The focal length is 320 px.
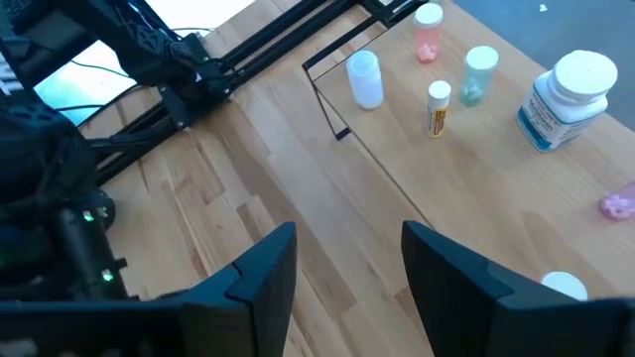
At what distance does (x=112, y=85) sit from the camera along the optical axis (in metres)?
0.722

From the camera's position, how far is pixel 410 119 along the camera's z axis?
0.353 metres

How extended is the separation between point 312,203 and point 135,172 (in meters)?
0.367

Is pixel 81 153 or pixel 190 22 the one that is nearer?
pixel 81 153

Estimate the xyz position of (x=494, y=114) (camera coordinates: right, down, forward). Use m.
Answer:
(0.176, -0.067, 0.332)

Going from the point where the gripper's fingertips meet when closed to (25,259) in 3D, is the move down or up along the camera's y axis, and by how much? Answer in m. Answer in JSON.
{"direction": "down", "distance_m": 0.037}

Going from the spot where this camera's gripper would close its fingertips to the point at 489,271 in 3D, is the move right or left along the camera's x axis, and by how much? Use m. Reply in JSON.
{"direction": "right", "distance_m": 0.025}

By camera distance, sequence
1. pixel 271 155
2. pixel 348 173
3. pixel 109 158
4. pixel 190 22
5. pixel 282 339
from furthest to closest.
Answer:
pixel 190 22, pixel 109 158, pixel 271 155, pixel 348 173, pixel 282 339

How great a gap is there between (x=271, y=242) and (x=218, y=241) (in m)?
0.467

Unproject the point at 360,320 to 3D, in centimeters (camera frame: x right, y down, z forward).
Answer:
(4.8, 18.8, 42.7)

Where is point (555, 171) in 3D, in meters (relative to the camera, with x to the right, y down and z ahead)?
(0.215, -0.008, 0.297)

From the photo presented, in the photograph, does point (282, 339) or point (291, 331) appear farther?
point (291, 331)

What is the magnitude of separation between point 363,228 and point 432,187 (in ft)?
0.564

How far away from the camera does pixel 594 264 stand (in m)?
0.263

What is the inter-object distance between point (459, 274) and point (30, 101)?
0.357 metres

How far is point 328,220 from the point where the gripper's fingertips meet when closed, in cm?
38.1

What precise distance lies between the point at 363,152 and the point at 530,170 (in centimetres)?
25.2

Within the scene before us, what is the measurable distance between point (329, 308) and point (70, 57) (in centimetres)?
84.1

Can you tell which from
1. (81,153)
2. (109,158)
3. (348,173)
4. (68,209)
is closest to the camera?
(68,209)

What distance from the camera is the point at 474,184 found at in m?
0.310

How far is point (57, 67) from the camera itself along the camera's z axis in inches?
30.03

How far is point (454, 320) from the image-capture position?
7.2 cm

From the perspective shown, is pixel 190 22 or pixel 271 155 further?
pixel 190 22

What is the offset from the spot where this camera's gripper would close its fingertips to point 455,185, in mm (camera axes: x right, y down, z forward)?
(118, -12, 205)

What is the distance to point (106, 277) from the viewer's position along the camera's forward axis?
0.887 ft

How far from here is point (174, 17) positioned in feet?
2.492

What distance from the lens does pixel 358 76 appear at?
0.322 m
